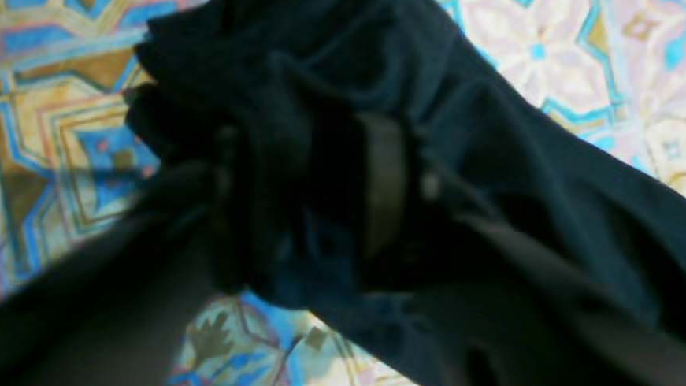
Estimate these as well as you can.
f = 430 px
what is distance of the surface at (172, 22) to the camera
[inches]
I'd say 6.0 in.
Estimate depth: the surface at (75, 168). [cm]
14.8 cm.
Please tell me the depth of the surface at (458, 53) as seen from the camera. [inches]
Looks like 6.9 in.
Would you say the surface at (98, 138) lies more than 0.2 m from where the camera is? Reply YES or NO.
NO
